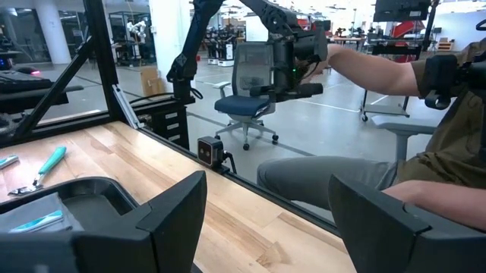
For the fingers to line up with the grey napkin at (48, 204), the hand should shift 29.0 cm to the left.
The gripper's vertical error to the grey napkin, expressed in its own frame, is 14.9 cm down.
Counting only the direction the gripper points, the grey napkin is ahead of the jaw tips by 19.5 cm.
